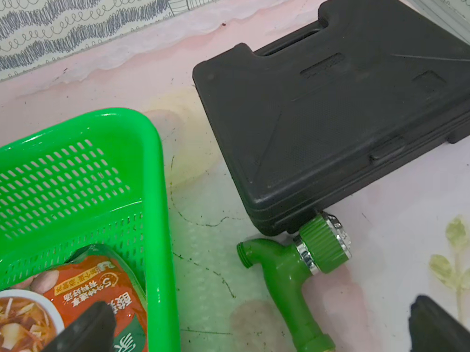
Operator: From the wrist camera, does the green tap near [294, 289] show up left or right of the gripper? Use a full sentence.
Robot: Relative to the gripper, the green tap near [294, 289] is on the right.
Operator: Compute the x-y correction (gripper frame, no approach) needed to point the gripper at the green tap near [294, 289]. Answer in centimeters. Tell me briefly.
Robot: The gripper should go 2.6 cm right and 10.7 cm down.
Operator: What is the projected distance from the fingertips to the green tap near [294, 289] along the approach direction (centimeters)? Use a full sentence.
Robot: Only counting the approach direction, the green tap near [294, 289] is forward of the fingertip plane by 9.5 cm.
